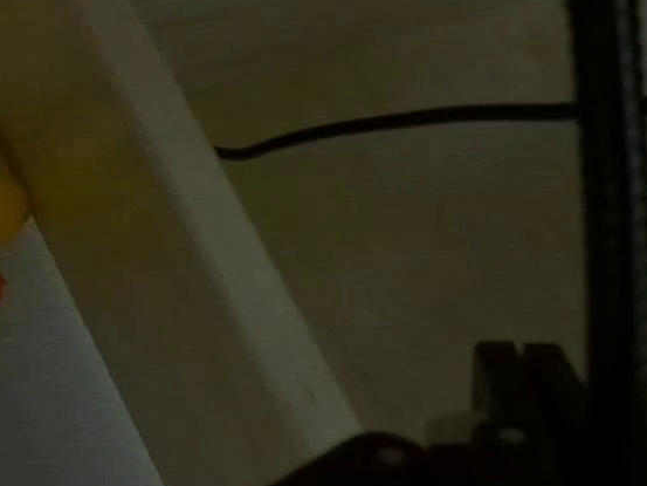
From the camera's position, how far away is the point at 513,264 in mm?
546

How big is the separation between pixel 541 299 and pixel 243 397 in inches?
13.14

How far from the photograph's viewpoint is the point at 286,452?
9.15 inches

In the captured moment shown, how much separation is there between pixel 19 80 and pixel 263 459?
0.19m

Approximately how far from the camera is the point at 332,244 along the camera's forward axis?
520mm

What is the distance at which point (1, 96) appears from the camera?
39.7 cm

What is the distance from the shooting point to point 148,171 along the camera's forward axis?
0.845ft

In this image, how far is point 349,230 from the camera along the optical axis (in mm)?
526

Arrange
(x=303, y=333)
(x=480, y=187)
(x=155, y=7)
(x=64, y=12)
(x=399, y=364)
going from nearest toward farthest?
(x=303, y=333) < (x=64, y=12) < (x=155, y=7) < (x=399, y=364) < (x=480, y=187)

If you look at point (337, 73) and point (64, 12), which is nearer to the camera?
point (64, 12)

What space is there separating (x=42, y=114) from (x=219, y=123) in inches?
6.89

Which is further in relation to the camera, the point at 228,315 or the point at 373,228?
the point at 373,228

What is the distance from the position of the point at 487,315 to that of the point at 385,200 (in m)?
0.10

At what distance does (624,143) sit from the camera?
4.25 inches

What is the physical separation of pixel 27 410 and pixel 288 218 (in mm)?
183

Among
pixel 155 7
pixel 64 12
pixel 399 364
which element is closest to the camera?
pixel 64 12

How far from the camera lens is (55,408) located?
0.42 metres

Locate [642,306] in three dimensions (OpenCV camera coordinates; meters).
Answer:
(0.044, 0.009, 0.114)

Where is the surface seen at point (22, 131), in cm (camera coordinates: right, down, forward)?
(-13.1, -4.8, 38.9)

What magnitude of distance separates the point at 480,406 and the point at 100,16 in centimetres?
17.6

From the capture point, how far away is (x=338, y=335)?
0.50m

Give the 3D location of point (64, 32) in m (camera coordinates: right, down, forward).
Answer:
(-0.081, -0.066, 0.281)
